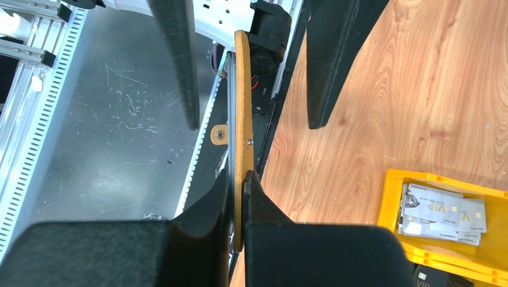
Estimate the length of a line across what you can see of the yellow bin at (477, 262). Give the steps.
Physical size ≈ 13.0 cm
Opposite edges: (437, 268), (458, 181)
Apparent size = sqrt((458 - 437)^2 + (268 - 181)^2) = 89 px
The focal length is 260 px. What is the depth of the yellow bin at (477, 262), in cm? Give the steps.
Depth = focal length * physical size / apparent size = 260 * 13.0 / 89 = 38.0 cm
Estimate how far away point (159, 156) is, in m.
0.52
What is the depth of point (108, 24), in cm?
56.7
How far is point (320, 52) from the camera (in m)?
0.13
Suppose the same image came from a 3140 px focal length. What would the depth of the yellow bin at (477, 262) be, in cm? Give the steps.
Depth = focal length * physical size / apparent size = 3140 * 13.0 / 89 = 458.7 cm
